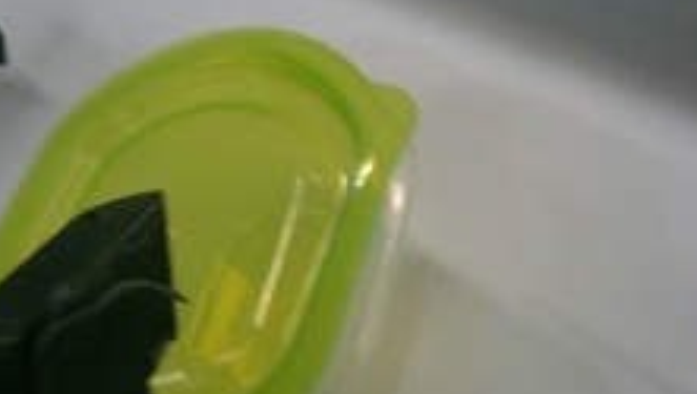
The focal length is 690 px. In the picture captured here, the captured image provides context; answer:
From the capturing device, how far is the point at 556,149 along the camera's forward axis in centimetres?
18.4

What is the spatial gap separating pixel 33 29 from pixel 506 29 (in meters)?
0.247

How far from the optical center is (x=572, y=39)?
198mm

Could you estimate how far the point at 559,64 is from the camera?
19.5cm

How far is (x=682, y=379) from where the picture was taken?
14.4cm

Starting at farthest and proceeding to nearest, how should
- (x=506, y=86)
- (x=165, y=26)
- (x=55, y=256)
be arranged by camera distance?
(x=165, y=26)
(x=506, y=86)
(x=55, y=256)

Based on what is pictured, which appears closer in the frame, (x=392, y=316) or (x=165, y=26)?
(x=392, y=316)

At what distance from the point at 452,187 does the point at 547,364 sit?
5.7cm

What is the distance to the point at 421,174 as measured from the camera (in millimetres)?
200

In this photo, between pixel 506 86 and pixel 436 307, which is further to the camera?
pixel 506 86

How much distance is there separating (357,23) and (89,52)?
0.459 feet

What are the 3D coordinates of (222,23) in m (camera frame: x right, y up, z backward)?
(-0.051, 0.070, -0.279)

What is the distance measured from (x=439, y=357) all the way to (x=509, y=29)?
0.103 metres

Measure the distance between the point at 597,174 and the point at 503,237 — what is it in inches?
1.16

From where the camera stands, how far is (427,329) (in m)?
0.177

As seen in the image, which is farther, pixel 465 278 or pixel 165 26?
pixel 165 26

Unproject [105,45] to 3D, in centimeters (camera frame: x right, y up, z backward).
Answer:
(-10.8, 6.8, -31.1)

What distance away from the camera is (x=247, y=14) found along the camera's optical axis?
274 mm

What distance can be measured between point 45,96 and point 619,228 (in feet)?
0.838

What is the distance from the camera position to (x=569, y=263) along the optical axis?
0.168 m

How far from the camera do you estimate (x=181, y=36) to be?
11.34 inches

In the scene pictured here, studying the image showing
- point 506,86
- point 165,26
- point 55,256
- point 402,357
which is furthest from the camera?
point 165,26

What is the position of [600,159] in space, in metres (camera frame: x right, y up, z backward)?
(0.066, 0.010, -0.177)
